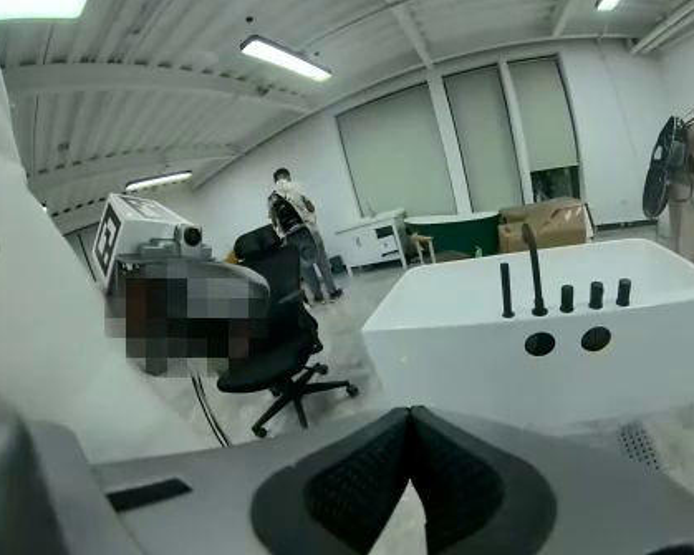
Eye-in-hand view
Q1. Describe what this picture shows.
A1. A wide-angle view of a white room with a ribbed ceiling shows a white tub with black fittings, a black office chair, and a person standing near the back, with dark gripper parts along the bottom edge.

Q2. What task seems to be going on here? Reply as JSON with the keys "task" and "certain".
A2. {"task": "unclear; the gripper is facing a room with a white tub and is not visibly holding anything", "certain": false}

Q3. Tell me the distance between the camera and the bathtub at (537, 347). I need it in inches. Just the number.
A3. 26.3

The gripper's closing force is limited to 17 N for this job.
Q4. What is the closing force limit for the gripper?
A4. The closing force limit is 17 N.

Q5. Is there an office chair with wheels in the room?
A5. Yes, a black one.

